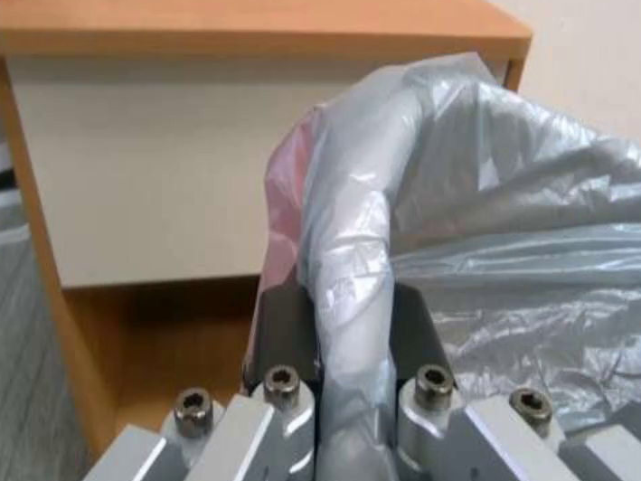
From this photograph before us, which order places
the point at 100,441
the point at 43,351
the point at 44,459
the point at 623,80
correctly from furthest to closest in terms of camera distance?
1. the point at 623,80
2. the point at 43,351
3. the point at 44,459
4. the point at 100,441

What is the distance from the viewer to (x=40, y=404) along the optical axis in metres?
0.604

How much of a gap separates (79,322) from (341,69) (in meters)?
0.293

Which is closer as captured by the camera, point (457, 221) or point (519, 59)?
point (457, 221)

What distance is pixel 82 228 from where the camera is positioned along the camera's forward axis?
13.28 inches

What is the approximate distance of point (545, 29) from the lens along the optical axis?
74.5cm

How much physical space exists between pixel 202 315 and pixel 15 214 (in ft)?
1.725

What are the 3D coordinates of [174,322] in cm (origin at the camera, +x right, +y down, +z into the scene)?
(-21.6, 9.0, 63.5)

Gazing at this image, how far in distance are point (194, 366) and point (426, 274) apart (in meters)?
0.504

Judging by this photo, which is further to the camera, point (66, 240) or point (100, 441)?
point (100, 441)

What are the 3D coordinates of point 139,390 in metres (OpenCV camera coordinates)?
(-0.234, 0.145, 0.547)

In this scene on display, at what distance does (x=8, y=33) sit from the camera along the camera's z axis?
0.260 metres

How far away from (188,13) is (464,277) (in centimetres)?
24.8

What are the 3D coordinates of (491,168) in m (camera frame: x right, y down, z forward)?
(0.046, -0.015, 0.123)

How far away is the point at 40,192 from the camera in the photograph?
1.043ft

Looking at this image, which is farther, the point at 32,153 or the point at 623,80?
the point at 623,80

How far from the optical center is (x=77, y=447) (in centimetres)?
56.5

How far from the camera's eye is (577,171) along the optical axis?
0.418 feet

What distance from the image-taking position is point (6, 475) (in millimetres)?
527

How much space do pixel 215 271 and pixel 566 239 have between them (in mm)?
295

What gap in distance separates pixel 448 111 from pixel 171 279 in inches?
12.29

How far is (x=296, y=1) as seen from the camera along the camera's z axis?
0.347m

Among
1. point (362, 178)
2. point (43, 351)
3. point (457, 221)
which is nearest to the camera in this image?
point (362, 178)
